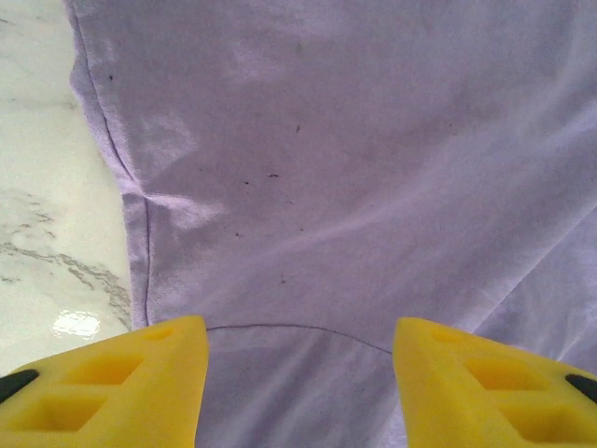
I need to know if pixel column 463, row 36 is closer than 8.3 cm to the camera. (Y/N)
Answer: N
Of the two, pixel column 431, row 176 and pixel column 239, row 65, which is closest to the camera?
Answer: pixel column 239, row 65
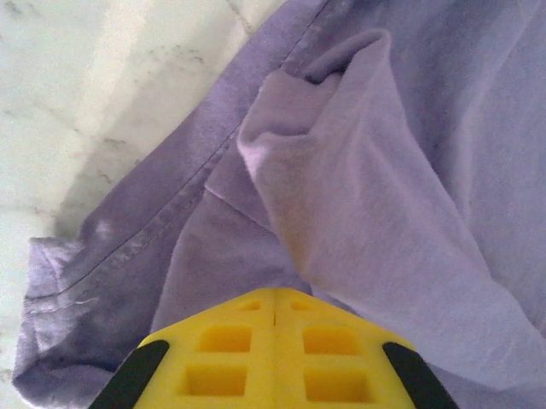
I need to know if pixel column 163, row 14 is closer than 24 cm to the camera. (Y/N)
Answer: Y
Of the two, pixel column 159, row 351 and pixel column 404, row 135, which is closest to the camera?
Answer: pixel column 159, row 351
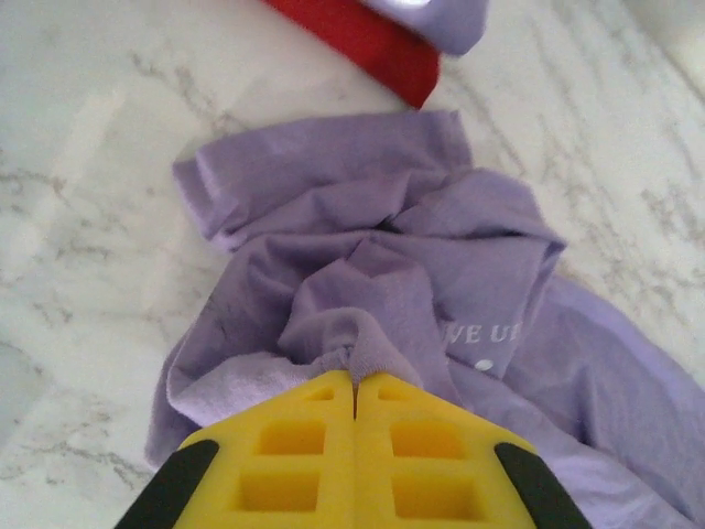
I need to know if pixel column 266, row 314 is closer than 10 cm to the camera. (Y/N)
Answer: N
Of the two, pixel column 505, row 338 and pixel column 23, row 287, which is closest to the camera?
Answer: pixel column 23, row 287
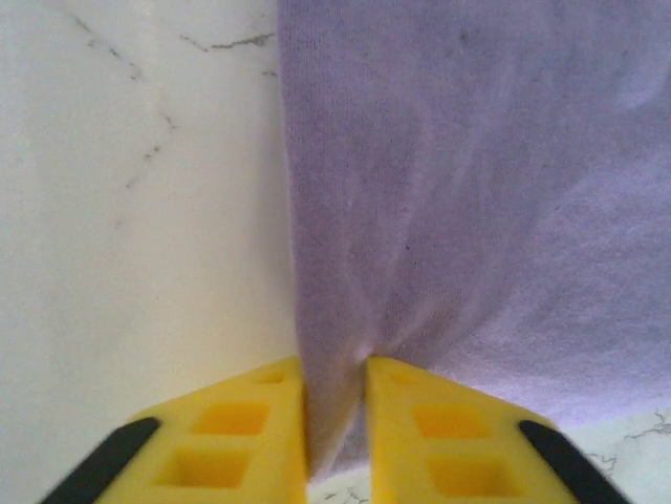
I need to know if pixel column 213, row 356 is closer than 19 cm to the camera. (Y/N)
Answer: Y
